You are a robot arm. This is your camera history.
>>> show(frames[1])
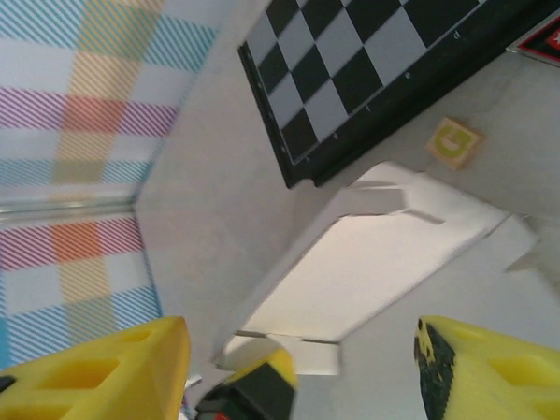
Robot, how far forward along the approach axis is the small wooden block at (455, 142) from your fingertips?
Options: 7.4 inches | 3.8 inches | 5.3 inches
7.4 inches
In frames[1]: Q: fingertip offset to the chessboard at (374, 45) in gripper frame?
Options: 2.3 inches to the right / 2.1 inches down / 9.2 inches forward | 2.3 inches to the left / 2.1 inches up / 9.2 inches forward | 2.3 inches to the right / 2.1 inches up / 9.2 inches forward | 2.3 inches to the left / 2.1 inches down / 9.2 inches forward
2.3 inches to the right / 2.1 inches up / 9.2 inches forward
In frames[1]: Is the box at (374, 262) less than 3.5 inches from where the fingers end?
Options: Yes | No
No
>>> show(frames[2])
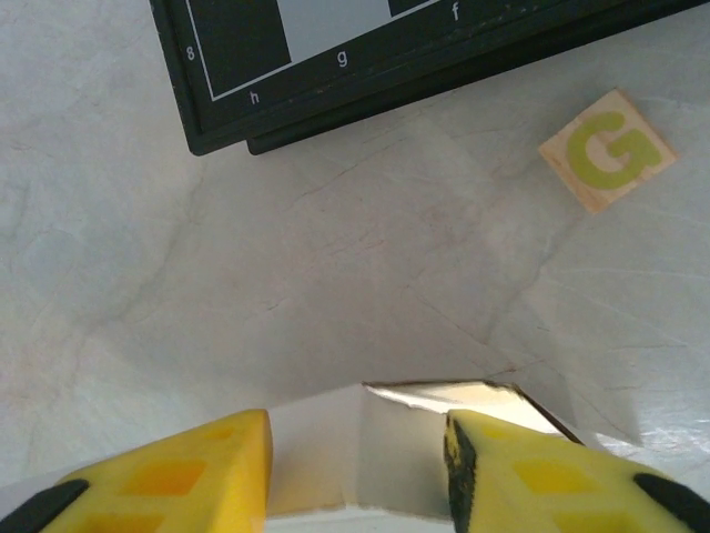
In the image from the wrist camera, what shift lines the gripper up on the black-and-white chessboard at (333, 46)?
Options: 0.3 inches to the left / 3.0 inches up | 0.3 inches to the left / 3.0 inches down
0.3 inches to the left / 3.0 inches up
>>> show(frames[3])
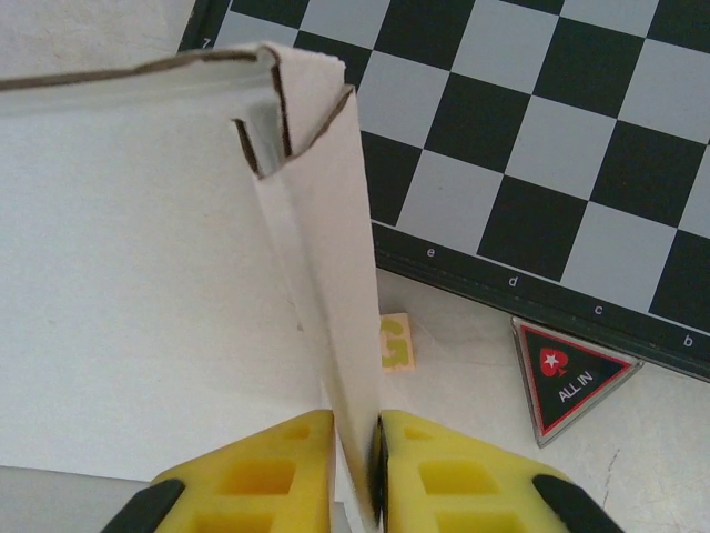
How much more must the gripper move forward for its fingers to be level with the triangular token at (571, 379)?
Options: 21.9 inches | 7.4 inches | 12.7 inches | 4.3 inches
4.3 inches
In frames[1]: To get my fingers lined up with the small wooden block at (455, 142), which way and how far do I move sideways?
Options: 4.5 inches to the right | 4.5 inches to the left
4.5 inches to the right
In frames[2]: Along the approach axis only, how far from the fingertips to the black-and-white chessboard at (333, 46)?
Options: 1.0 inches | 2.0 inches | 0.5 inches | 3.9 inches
3.9 inches
